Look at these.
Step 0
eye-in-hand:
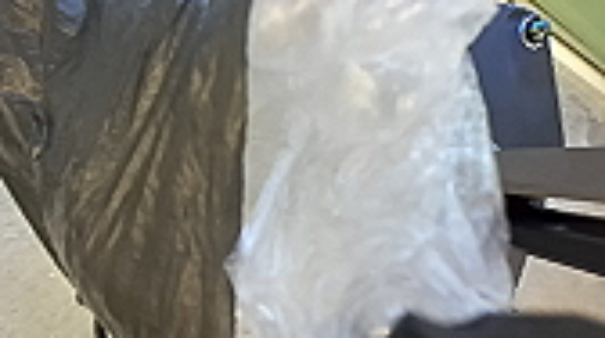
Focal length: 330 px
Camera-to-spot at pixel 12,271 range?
573 mm.
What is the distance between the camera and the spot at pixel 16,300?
566 mm.
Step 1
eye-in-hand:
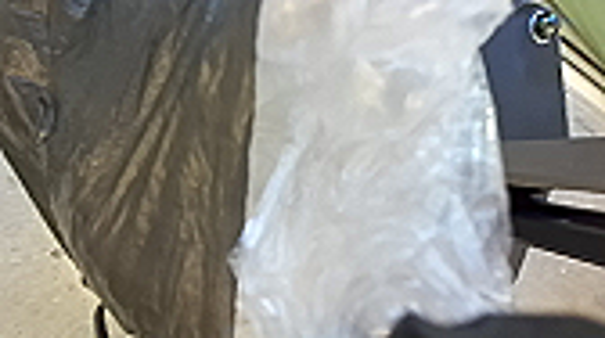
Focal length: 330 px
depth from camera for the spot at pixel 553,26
521 mm.
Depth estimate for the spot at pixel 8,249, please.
548 mm.
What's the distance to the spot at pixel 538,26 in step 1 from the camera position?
517 mm.
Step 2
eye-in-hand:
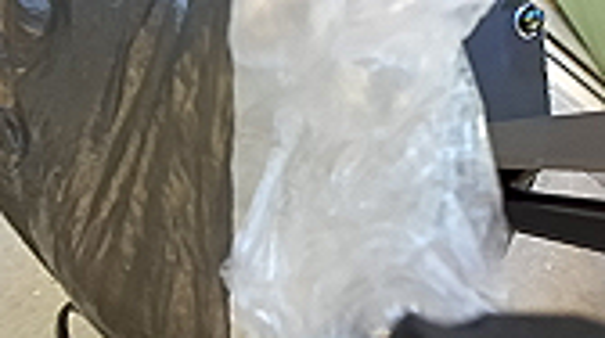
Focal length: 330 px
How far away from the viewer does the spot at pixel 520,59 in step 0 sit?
527 mm.
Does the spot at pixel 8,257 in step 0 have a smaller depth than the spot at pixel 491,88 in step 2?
Nope.
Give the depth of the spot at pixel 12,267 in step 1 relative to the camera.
549 mm.
